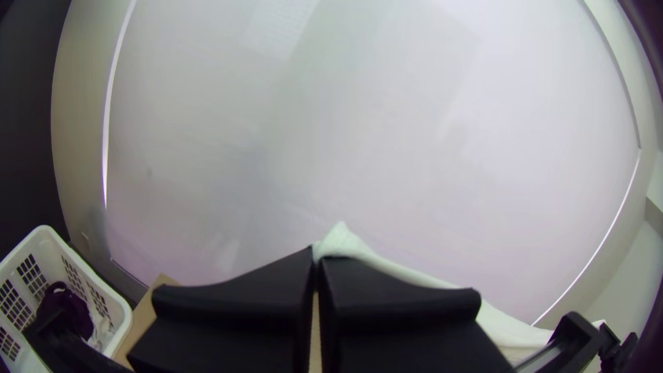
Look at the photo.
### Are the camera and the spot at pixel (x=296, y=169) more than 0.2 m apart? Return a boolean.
True

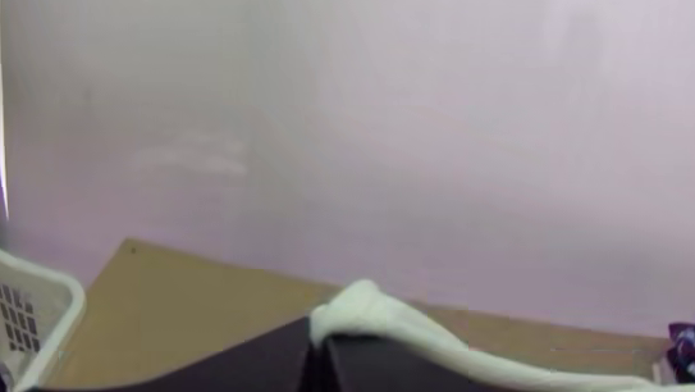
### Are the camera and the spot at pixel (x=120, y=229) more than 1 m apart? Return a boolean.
False

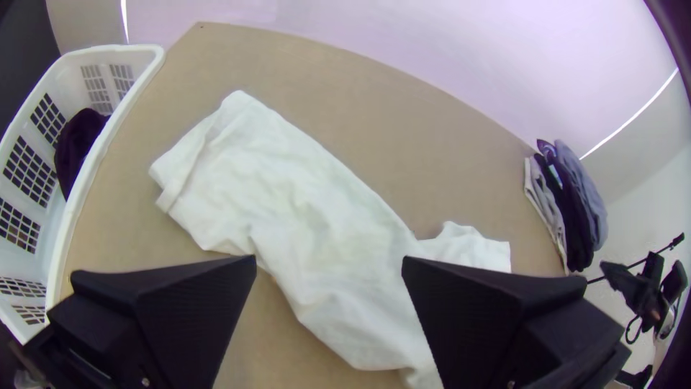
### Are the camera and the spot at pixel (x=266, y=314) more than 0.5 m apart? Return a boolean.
False

